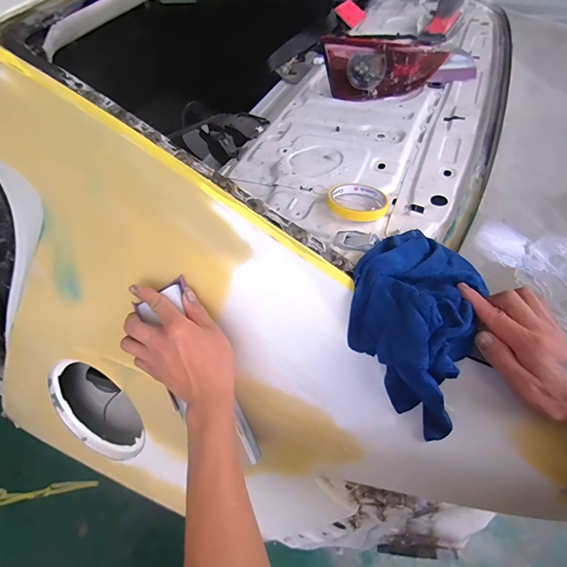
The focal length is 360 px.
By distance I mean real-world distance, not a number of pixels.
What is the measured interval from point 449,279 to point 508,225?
0.167m

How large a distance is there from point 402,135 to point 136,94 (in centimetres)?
113.9

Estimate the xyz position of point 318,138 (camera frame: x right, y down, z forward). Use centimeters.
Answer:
(6.4, -26.4, 64.5)

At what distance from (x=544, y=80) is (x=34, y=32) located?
2.854 feet

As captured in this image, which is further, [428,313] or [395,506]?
[395,506]

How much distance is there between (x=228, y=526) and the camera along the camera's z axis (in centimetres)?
29.3

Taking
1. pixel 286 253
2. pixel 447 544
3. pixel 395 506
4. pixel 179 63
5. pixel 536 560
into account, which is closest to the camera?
pixel 286 253

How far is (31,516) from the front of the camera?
140.8cm

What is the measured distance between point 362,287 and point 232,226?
16.3 centimetres

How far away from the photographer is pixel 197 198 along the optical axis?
411 mm

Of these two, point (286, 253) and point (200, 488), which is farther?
point (286, 253)

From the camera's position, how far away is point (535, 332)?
0.350 meters

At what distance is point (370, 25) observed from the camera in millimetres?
968

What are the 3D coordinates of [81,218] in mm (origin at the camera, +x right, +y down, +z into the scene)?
(-258, -83, 454)

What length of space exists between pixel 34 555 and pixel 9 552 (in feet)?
0.291

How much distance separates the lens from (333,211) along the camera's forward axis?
503 millimetres

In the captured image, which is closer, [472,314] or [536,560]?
[472,314]

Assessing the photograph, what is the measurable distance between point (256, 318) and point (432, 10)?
3.412ft

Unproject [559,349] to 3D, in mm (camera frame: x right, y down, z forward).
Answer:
(270, 64, 346)

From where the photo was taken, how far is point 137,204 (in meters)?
0.435

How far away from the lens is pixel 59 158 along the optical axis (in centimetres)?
42.9

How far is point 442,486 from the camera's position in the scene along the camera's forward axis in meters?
0.399

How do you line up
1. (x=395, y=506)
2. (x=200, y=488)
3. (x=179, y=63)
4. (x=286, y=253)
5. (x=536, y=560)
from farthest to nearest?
(x=179, y=63) > (x=536, y=560) > (x=395, y=506) > (x=286, y=253) > (x=200, y=488)
